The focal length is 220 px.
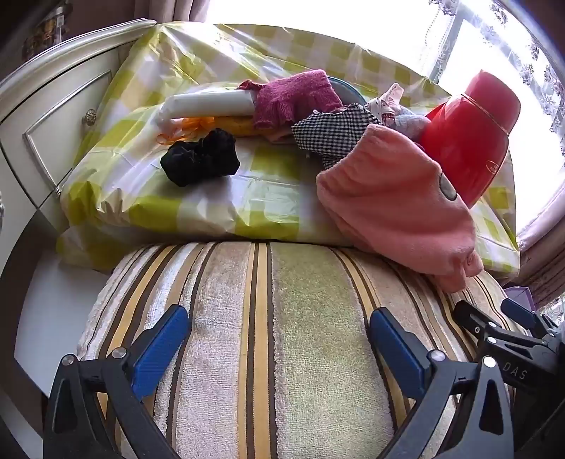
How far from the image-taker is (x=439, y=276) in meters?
0.138

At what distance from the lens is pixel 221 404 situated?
7.0 cm

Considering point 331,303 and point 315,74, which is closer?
point 331,303

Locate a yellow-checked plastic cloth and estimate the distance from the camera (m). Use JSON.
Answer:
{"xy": [226, 197], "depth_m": 0.201}

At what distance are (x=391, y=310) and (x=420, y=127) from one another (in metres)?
0.283

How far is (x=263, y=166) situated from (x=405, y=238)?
0.167 m

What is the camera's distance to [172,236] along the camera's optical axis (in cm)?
19.6

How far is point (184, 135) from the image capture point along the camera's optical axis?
0.250 metres

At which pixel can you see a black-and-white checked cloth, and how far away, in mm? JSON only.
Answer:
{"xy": [332, 136], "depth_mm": 188}

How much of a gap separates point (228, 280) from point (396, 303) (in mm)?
109

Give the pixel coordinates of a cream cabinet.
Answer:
(53, 117)

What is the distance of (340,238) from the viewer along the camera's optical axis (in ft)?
0.652

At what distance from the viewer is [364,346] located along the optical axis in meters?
0.096

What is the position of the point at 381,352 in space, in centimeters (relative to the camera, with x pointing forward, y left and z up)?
(8.8, -5.0, -5.3)

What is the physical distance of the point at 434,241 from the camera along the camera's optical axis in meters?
0.133

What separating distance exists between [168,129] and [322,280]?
27.7cm

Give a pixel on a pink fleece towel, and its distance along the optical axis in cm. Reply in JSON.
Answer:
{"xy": [392, 204], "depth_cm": 15.1}

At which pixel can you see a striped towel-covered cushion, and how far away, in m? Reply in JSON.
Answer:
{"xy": [268, 335], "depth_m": 0.099}

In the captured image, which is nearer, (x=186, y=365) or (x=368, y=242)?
(x=186, y=365)

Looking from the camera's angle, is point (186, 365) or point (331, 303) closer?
point (186, 365)

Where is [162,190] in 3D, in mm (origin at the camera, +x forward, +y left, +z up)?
(194, 116, 54)

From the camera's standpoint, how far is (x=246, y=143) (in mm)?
256
